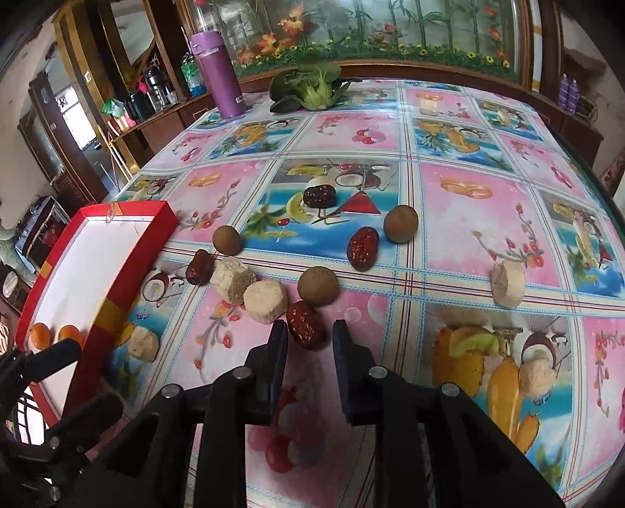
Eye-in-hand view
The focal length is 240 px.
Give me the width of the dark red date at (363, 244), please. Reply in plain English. Maybe 0.7 inches.
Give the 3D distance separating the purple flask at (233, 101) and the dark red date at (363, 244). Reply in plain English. About 18.5 inches, straight-line.
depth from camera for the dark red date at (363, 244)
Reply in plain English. Roughly 5.7 inches from the viewpoint.
